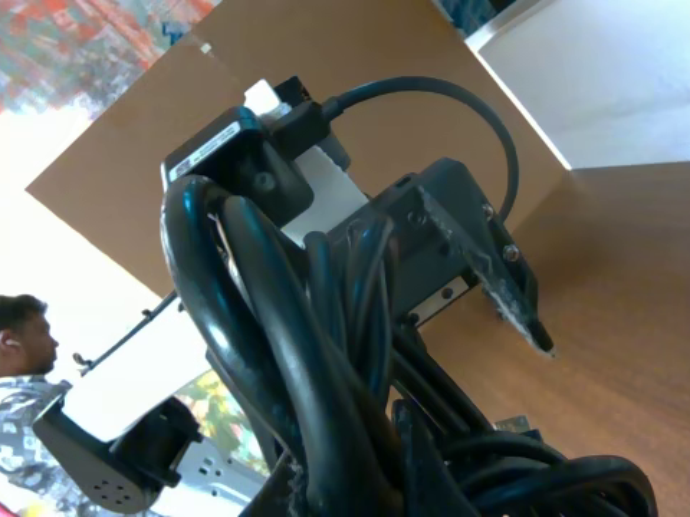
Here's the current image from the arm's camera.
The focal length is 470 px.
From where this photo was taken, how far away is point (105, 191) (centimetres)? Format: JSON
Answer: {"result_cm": 89.8}
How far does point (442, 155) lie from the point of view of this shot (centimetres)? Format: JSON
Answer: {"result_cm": 101.6}
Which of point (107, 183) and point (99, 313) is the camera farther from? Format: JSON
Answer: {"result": "point (99, 313)"}
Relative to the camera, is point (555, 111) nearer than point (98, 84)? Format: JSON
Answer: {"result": true}
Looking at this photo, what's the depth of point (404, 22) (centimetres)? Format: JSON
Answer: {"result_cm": 96.2}
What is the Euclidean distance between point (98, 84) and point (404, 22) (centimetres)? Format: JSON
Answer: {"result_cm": 207.1}
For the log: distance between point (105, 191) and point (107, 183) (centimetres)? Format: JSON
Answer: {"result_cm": 1.6}
